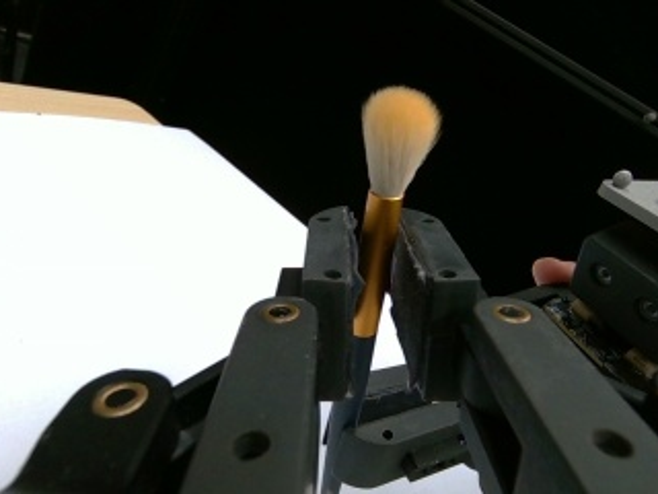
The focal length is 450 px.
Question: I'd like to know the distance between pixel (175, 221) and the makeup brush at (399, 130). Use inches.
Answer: 13.8

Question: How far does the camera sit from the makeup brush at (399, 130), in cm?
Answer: 7.5

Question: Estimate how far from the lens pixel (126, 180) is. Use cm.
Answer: 40.3

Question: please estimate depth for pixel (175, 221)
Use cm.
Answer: 39.3

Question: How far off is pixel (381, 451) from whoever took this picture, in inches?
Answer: 4.8

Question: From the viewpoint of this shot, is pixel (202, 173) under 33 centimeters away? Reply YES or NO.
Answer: NO

